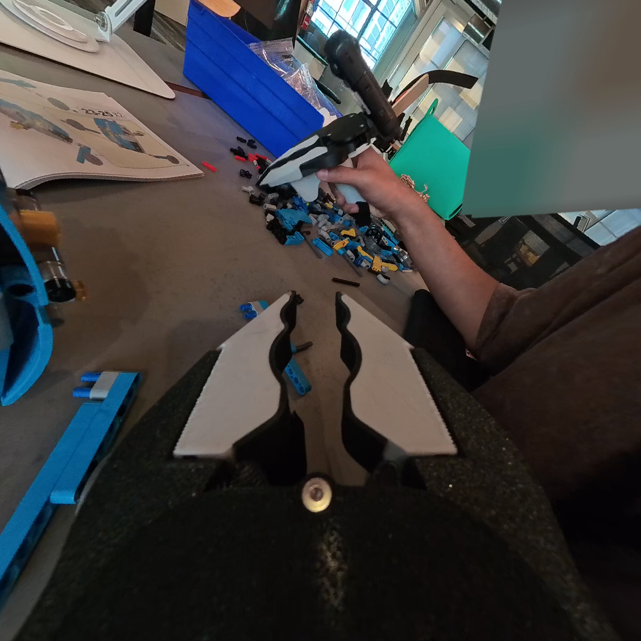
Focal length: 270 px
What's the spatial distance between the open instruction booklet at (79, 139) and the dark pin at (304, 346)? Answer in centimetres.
25.3 cm
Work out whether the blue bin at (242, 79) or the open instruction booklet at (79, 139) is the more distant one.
the blue bin
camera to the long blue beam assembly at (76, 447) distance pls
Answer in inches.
4.3 in
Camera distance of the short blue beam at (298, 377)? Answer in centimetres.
20.1 cm
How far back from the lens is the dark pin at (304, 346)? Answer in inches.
9.1 in
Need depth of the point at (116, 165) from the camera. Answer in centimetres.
23.1 cm
